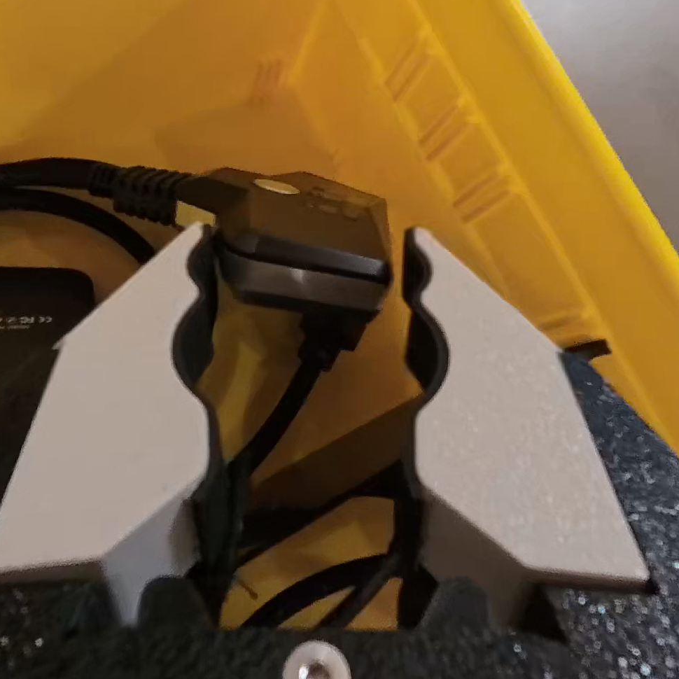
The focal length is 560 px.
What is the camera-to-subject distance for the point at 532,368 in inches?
3.64

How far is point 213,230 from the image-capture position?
13.6 centimetres

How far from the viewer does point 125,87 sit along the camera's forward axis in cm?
17.6

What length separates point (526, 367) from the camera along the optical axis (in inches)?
3.63

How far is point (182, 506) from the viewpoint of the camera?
0.230ft

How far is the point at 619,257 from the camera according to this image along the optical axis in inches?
5.79
